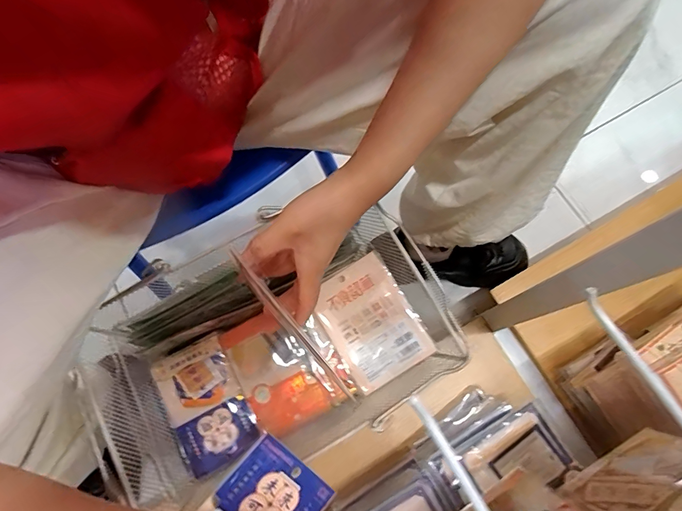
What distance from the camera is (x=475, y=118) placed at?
0.33m

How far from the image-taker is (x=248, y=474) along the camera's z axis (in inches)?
12.34

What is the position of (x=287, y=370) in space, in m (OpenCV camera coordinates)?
(-0.064, 0.137, 0.479)

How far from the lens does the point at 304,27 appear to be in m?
0.35

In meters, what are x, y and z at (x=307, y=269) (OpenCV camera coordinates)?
(-0.026, 0.011, 0.312)

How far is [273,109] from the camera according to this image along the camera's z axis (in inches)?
15.74

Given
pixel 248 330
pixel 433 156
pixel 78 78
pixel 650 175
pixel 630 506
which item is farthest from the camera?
pixel 650 175

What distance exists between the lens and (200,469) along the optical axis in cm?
47.0

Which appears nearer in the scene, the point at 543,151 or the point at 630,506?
the point at 630,506

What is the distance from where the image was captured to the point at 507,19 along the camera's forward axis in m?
0.25

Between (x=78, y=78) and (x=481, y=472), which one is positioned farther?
(x=481, y=472)

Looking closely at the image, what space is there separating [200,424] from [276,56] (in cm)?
41.3

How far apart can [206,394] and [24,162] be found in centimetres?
30.7

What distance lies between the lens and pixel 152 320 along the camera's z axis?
48.3 centimetres

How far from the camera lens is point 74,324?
0.32 meters

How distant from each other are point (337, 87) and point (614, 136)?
0.65 m

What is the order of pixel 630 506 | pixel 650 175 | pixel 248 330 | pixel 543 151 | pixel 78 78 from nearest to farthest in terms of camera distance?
1. pixel 78 78
2. pixel 630 506
3. pixel 543 151
4. pixel 248 330
5. pixel 650 175

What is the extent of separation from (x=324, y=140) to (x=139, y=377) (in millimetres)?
388

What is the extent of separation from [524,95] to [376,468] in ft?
1.45

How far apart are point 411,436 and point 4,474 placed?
0.43 m

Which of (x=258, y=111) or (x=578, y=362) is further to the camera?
(x=578, y=362)

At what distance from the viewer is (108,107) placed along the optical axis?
0.24m

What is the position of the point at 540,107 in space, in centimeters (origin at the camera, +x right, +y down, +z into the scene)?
(16.5, -12.2, 33.2)
